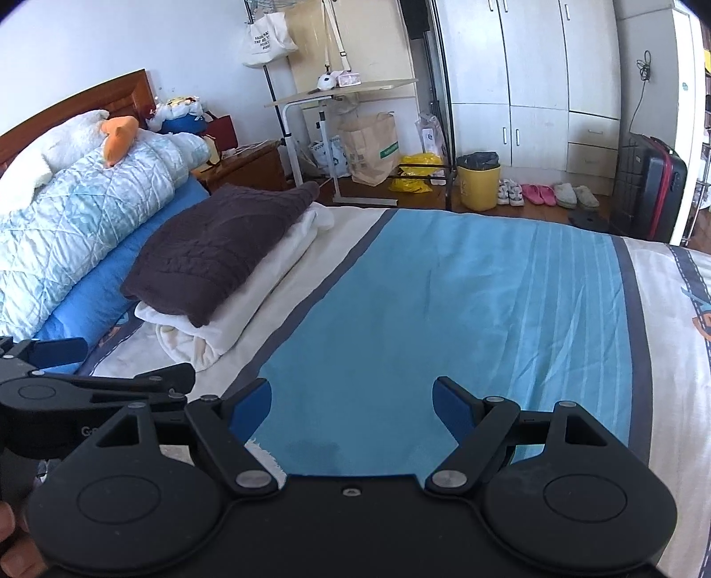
1. Now find how far pixel (155, 187) is from the bedspread located at (444, 311). (in mm)
Estimated: 601 mm.
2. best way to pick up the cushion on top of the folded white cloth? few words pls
Pinch an edge and lift gently
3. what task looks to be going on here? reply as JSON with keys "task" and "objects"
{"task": "tidying or folding bedding on a bed, not clearly started yet", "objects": ["dark pillow", "folded white cloth", "quilt", "bed sheet"]}
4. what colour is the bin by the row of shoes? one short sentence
The bin is yellow with a black liner.
